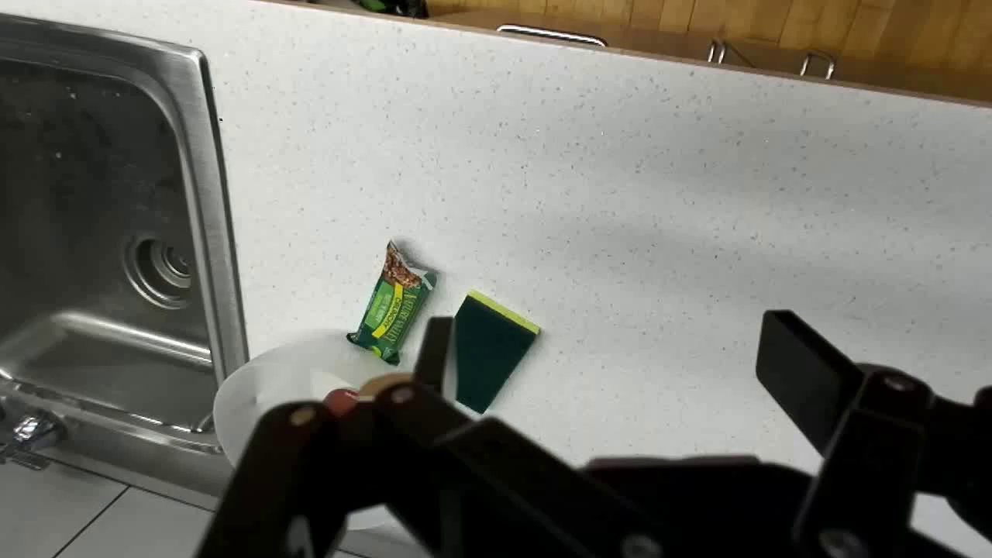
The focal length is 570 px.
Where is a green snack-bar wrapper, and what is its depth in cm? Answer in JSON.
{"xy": [404, 285], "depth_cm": 48.9}
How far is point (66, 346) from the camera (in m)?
0.787
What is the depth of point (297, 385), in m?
0.596
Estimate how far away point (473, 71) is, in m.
0.416
